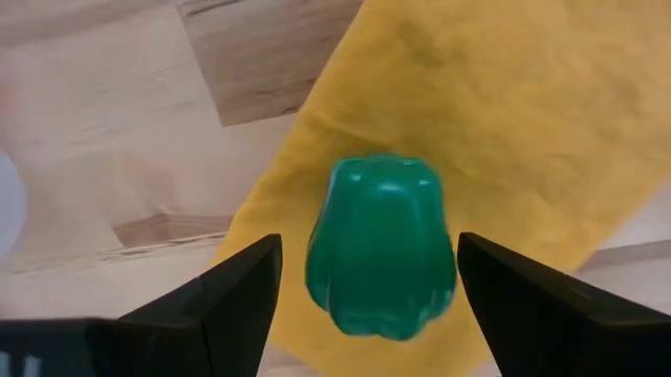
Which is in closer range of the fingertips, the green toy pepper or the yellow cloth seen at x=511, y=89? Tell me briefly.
The answer is the green toy pepper.
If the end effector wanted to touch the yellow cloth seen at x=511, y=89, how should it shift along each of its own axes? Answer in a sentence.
Move the gripper 3.9 cm to the right, 4.9 cm up and 0.8 cm forward.
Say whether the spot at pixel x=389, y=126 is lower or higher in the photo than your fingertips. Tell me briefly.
The spot at pixel x=389, y=126 is higher in the photo.
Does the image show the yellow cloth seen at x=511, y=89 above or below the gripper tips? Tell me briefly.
In the image, the yellow cloth seen at x=511, y=89 is above the gripper tips.
